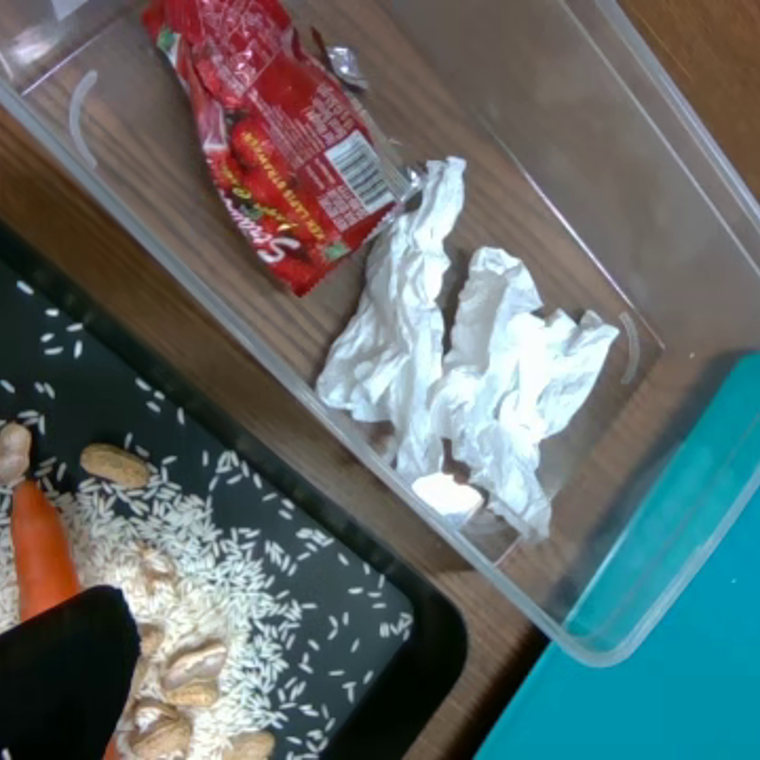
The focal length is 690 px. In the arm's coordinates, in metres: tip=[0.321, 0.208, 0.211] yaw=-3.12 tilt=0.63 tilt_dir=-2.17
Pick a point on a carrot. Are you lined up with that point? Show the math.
Carrot: pixel (49, 583)
Going straight down, the gripper lands at: (260, 479)
Error right in the picture ≈ -0.075 m
Error up in the picture ≈ -0.033 m
Picture right, in the arm's axes = (cos(yaw), sin(yaw)) = (cos(-3.12), sin(-3.12)) = (-1.000, -0.022)
Picture up, in the arm's axes = (-sin(yaw), cos(yaw)) = (0.022, -1.000)
Move = error right · picture right + error up · picture up = -0.075 · (-1.000, -0.022) + (-0.033) · (0.022, -1.000) = (0.074, 0.035) m
Goal = tip + move = (0.321, 0.208) + (0.074, 0.035) = (0.395, 0.243) m
Length of the move = √(0.074² + 0.035²) = 0.082 m
Lined up (within 0.02 m)? 0.082 ≥ 0.02, so no
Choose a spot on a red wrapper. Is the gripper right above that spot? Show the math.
Red wrapper: pixel (294, 159)
Going straight down, the gripper lands at: (260, 479)
Error right in the picture ≈ 0.007 m
Error up in the picture ≈ 0.133 m
Picture right, in the arm's axes = (cos(yaw), sin(yaw)) = (cos(-3.12), sin(-3.12)) = (-1.000, -0.022)
Picture up, in the arm's axes = (-sin(yaw), cos(yaw)) = (0.022, -1.000)
Move = error right · picture right + error up · picture up = 0.007 · (-1.000, -0.022) + 0.133 · (0.022, -1.000) = (-0.004, -0.133) m
Goal = tip + move = (0.321, 0.208) + (-0.004, -0.133) = (0.317, 0.075) m
Length of the move = √((-0.004)² + (-0.133)²) = 0.133 m
Lined up (within 0.02 m)? 0.133 ≥ 0.02, so no
